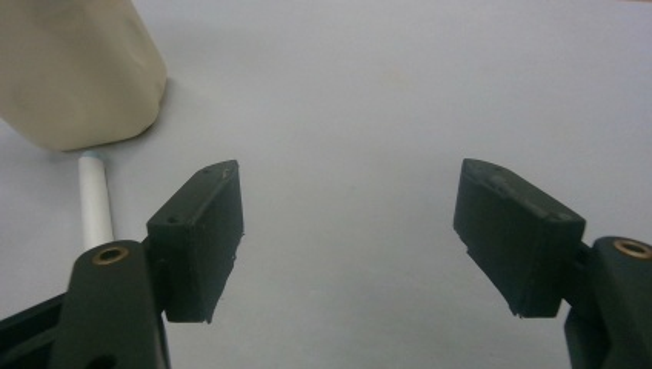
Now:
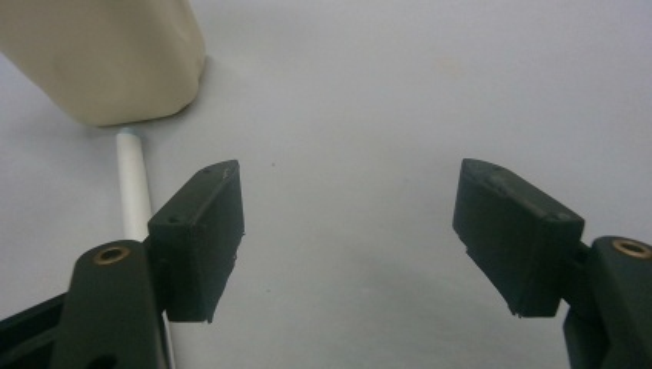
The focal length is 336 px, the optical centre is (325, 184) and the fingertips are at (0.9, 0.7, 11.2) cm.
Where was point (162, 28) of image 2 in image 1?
[116, 56]
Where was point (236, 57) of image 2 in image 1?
[193, 77]
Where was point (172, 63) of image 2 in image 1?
[130, 88]
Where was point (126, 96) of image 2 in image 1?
[86, 121]
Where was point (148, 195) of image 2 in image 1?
[109, 218]
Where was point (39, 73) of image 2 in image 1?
out of view
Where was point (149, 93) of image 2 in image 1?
[109, 117]
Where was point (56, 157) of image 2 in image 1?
[19, 183]
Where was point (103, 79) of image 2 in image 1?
[62, 106]
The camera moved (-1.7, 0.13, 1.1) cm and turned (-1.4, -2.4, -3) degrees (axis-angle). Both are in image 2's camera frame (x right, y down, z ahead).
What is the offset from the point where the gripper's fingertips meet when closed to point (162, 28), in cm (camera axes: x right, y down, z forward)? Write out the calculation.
Match in image 1: (116, 56)
Lens distortion: small
With the camera's turn undone = (116, 56) rotated by (1.4, 2.4, 3) degrees = (140, 39)
Shift in x = 140 - 162 = -22 px
Pixels from centre = 140 - 325 = -185 px
Depth = (focal length * move right - pixels from centre * move ahead) / shift = (336 * (-1.7) - (-185) * 1.1) / (-22) = (-571.2 - (-203.5)) / (-22) = -367.7 / (-22) = 16.7 cm
Right of the camera = (x - centre x) * depth / focal length = (162 - 325) * 16.7 / 336 = -8.1 cm
Down from the camera = (y - centre y) * depth / focal length = (28 - 184) * 16.7 / 336 = -7.8 cm
From the fingertips = (right, down, depth) - fingertips = (-8.1, -7.8, 16.7) - (0.9, 0.7, 11.2) = (-9.0, -8.5, 5.5) cm
Between the fingers? no
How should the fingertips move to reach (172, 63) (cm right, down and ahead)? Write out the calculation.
Match in image 1: (130, 88)
Lens distortion: small
With the camera's turn undone = (130, 88) rotated by (1.4, 2.4, 3) degrees = (152, 72)
Shift in x = 152 - 172 = -20 px
Pixels from centre = 152 - 325 = -173 px
Depth = (focal length * move right - pixels from centre * move ahead) / shift = (336 * (-1.7) - (-173) * 1.1) / (-20) = (-571.2 - (-190.3)) / (-20) = -380.9 / (-20) = 19.0 cm
Right of the camera = (x - centre x) * depth / focal length = (172 - 325) * 19.0 / 336 = -8.7 cm
Down from the camera = (y - centre y) * depth / focal length = (63 - 184) * 19.0 / 336 = -6.8 cm
From the fingertips = (right, down, depth) - fingertips = (-8.7, -6.8, 19.0) - (0.9, 0.7, 11.2) = (-9.6, -7.5, 7.8) cm
Between the fingers? no
